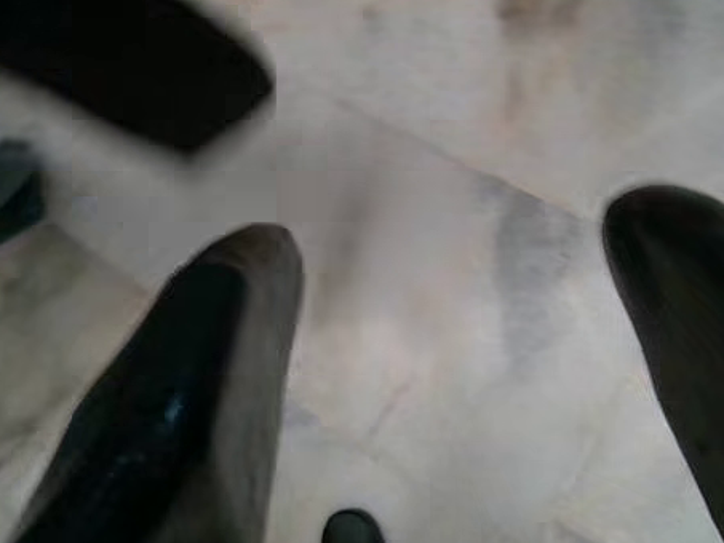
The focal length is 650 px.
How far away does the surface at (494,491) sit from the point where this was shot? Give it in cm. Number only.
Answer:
62.1
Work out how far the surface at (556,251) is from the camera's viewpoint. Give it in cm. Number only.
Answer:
65.5
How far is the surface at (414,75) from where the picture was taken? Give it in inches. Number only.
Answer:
30.1
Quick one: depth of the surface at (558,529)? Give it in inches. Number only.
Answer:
23.4
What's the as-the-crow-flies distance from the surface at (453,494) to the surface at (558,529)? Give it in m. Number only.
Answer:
0.101
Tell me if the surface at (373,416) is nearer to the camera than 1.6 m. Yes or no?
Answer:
yes
